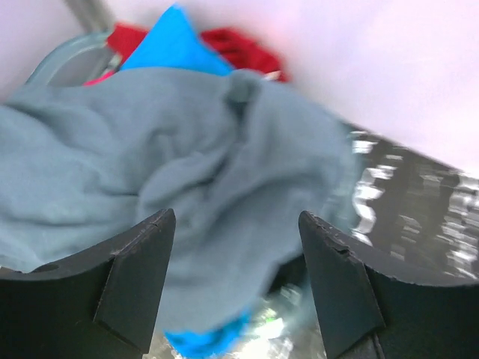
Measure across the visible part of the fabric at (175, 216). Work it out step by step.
True size ≈ 21.6 cm
Edges: (175, 69), (175, 332)
Apparent size = 332 − 69 = 263 px
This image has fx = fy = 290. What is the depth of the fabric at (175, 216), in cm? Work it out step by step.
Depth = focal length × true size / apparent size = 290 × 21.6 / 263 = 23.8 cm
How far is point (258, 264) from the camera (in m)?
0.212
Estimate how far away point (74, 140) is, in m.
0.225
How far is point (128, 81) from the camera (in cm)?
26.1
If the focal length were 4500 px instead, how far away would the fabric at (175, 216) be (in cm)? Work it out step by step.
Depth = focal length × true size / apparent size = 4500 × 21.6 / 263 = 369.6 cm
